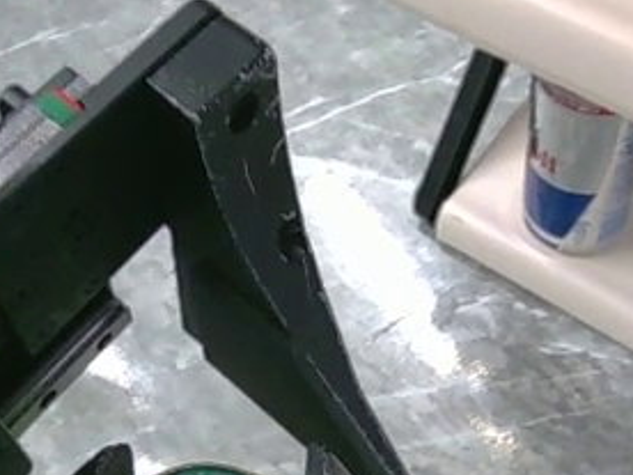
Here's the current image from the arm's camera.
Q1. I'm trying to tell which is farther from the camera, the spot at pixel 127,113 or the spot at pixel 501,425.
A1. The spot at pixel 501,425 is more distant.

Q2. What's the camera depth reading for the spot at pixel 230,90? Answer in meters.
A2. Its depth is about 0.155m.

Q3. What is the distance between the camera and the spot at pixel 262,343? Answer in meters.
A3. Approximately 0.198m.

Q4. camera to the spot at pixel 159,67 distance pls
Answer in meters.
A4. 0.155m from the camera.

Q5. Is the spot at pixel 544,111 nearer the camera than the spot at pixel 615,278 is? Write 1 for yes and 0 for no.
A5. 1

